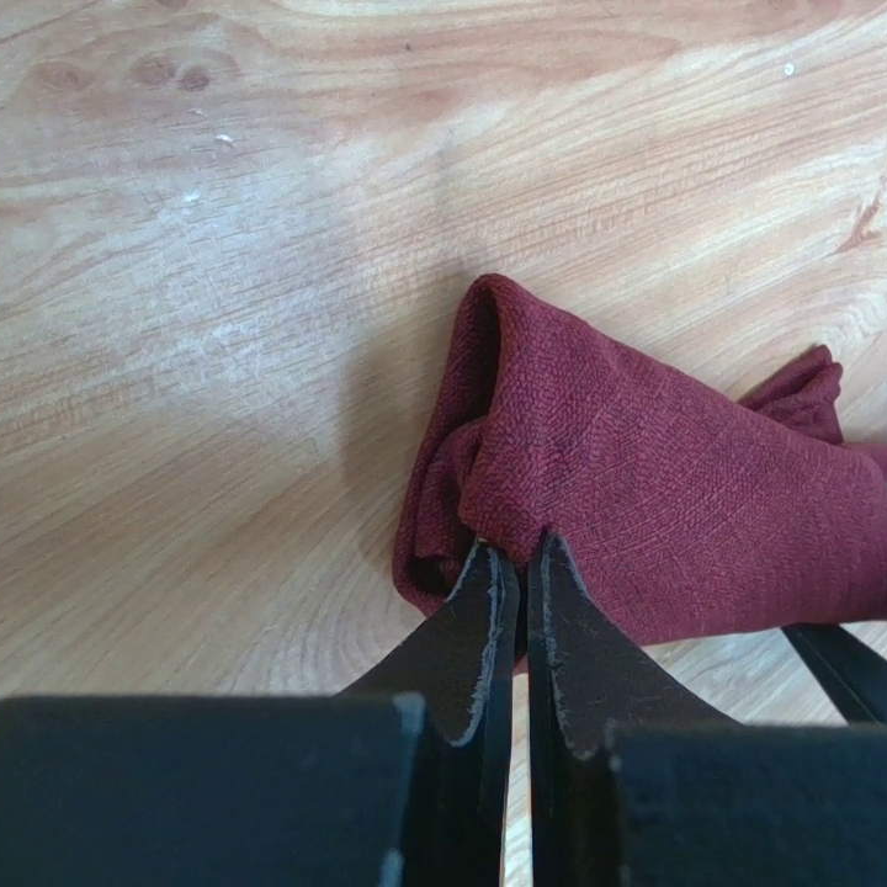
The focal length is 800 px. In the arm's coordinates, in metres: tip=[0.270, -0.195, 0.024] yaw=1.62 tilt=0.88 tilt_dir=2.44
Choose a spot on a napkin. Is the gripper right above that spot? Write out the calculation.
Napkin: pixel (654, 499)
Where the gripper would land: (464, 523)
Error right in the image ~ 0.031 m
Error up in the image ~ 0.005 m
Image right, in the arm's axes = (cos(yaw), sin(yaw)) = (cos(1.62), sin(1.62)) = (-0.049, 0.999)
Image up, in the arm's axes = (-sin(yaw), cos(yaw)) = (-0.999, -0.049)
Move = error right * image right + error up * image up = 0.031 * (-0.049, 0.999) + 0.005 * (-0.999, -0.049) = (-0.007, 0.031) m
Goal = tip + move = (0.270, -0.195) + (-0.007, 0.031) = (0.263, -0.164) m
Distance to move = sqrt((-0.007)**2 + 0.031**2) = 0.032 m
Lined up (within 0.02 m)? 0.032 >= 0.02, so no
